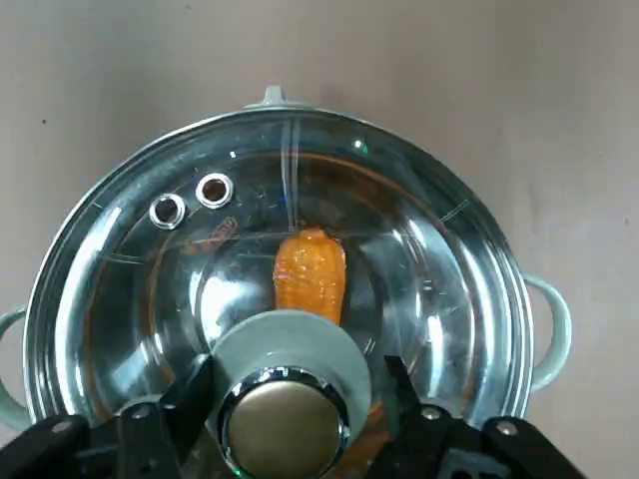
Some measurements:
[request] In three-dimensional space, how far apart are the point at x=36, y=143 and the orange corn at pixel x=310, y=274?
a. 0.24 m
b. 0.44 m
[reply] a.
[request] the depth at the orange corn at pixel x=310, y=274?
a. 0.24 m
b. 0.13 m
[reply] a.
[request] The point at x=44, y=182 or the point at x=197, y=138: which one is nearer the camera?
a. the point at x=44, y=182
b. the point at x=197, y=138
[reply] b.
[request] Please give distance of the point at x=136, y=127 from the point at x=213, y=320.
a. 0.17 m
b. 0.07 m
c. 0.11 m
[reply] a.
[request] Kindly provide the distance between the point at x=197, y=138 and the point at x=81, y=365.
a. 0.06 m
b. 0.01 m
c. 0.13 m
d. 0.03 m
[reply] c.
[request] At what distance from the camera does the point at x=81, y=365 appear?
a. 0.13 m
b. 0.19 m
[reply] b.
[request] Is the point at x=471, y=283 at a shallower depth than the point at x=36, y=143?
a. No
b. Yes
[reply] b.
